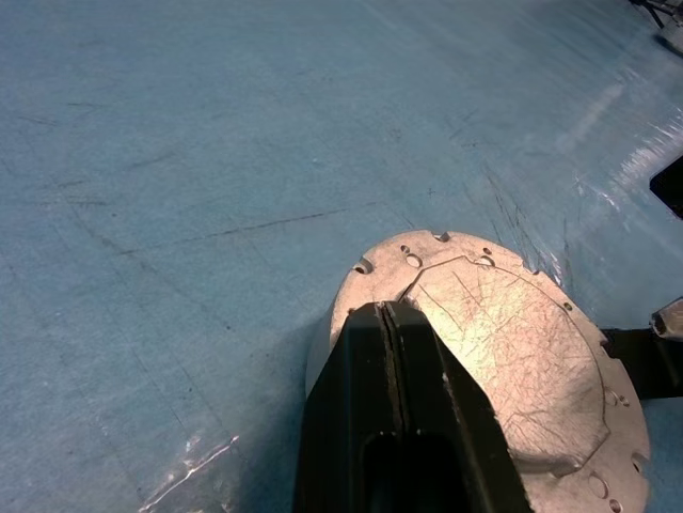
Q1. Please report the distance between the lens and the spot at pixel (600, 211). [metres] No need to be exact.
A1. 0.27m

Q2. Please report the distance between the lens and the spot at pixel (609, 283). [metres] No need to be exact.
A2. 0.23m

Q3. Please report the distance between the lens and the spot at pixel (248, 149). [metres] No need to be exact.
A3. 0.19m

